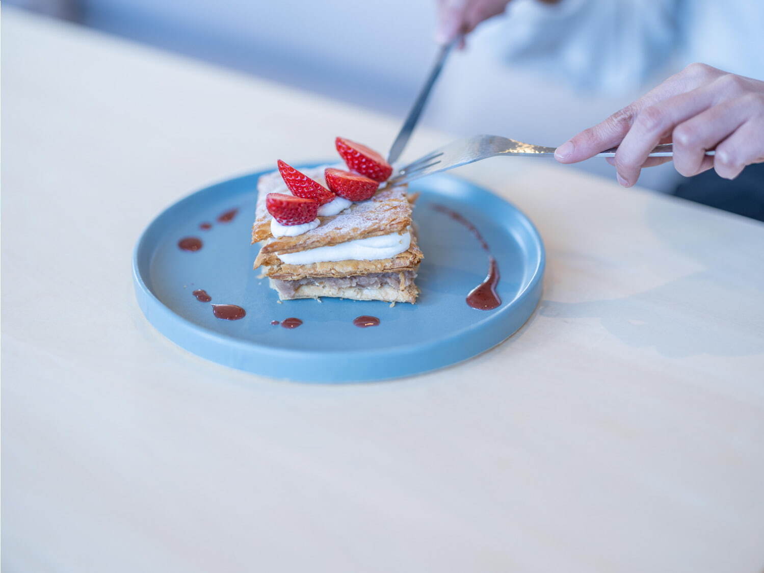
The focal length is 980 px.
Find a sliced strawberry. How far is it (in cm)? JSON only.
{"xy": [304, 185], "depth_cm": 50.8}
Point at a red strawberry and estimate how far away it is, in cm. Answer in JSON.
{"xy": [364, 159], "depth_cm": 53.6}
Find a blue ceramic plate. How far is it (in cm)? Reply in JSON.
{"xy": [335, 318], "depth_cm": 49.5}
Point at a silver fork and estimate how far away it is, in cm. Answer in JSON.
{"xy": [486, 151], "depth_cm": 50.7}
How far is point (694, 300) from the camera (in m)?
0.520
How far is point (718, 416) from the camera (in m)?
0.447
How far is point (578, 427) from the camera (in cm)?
43.7
